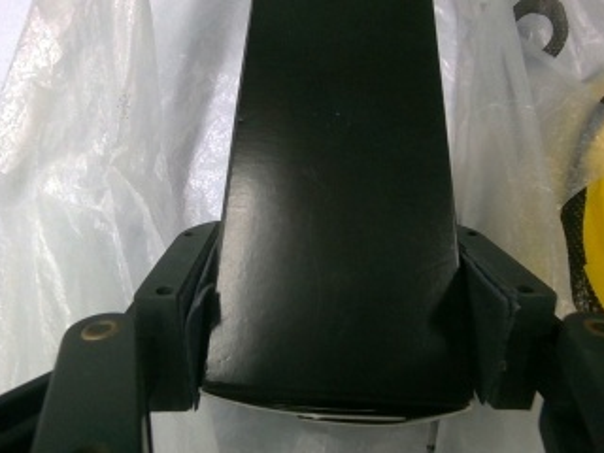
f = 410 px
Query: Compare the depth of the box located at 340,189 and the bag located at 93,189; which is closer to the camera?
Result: Comparing how far the box located at 340,189 and the bag located at 93,189 are from the camera, the nearer is the box.
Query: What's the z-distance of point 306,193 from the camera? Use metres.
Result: The camera sees point 306,193 at a depth of 0.095 metres.
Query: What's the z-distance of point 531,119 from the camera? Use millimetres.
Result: Point 531,119 appears at a camera distance of 135 millimetres.
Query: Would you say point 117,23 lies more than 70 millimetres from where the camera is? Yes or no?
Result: Yes
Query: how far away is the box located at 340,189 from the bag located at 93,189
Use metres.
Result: The distance separating the bag located at 93,189 and the box located at 340,189 is roughly 0.096 metres.
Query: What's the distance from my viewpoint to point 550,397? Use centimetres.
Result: The z-distance from the camera to point 550,397 is 6.9 centimetres.
